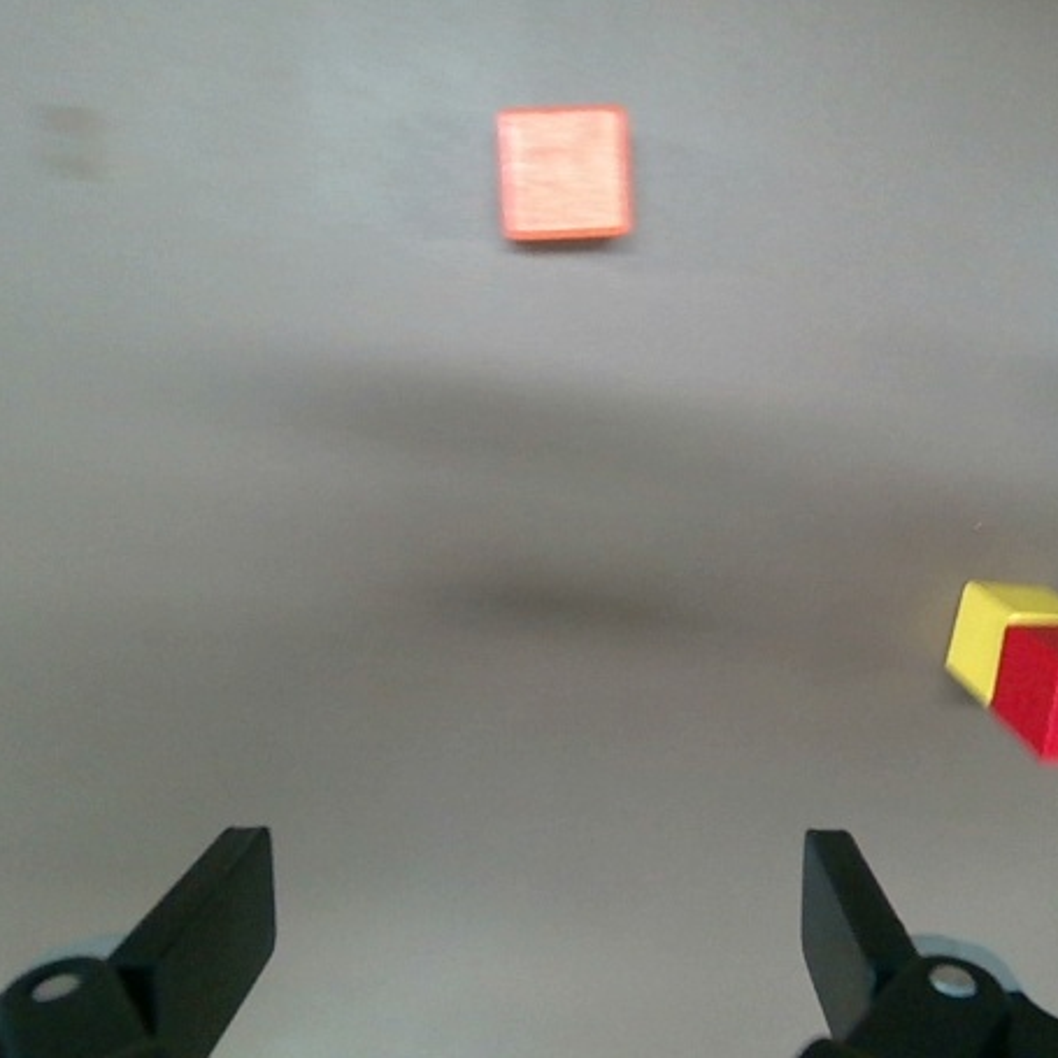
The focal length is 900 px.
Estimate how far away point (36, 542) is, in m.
0.42
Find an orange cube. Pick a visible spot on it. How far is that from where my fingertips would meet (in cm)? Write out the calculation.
Where the fingertips would meet: at (541, 850), depth: about 16.4 cm
Orange cube: at (561, 156), depth: about 35.7 cm
Ahead = object depth - fingertip depth = 35.7 - 16.4 = 19.3 cm
Right of the fingertips: about -0.4 cm
Down from the fingertips: about -20.3 cm
Straight-line distance = sqrt(ahead^2 + right^2 + down^2) = sqrt(19.3^2 + (-0.4)^2 + (-20.3)^2) = 28.0 cm
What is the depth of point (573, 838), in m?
0.50
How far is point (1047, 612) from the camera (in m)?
0.45
